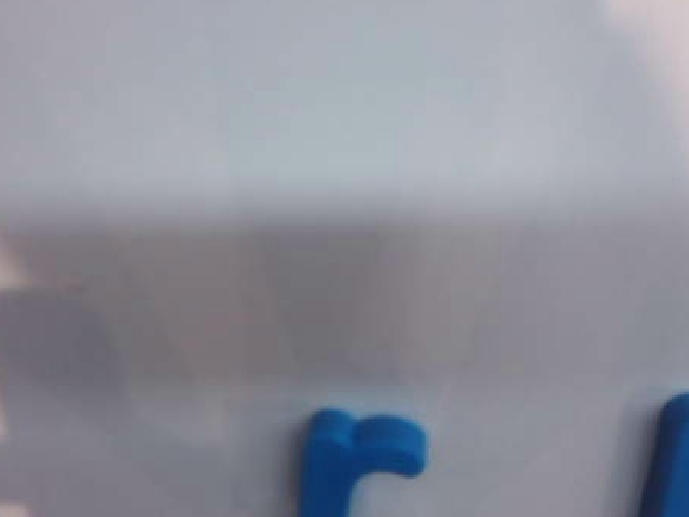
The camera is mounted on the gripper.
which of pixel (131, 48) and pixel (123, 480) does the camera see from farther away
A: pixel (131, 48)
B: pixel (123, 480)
B
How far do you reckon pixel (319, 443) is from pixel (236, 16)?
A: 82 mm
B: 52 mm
B
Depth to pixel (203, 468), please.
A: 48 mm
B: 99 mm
B
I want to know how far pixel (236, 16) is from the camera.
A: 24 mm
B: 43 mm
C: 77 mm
C
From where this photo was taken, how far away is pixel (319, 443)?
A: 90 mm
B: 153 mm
A
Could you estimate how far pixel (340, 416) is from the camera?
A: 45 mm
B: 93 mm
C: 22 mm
B
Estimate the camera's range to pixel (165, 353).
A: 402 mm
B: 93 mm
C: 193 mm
B
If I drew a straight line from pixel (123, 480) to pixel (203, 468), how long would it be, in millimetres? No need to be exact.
12 mm.
